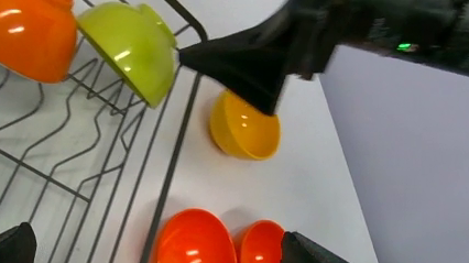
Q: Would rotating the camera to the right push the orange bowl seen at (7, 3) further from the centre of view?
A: Yes.
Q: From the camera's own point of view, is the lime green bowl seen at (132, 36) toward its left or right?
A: Left.
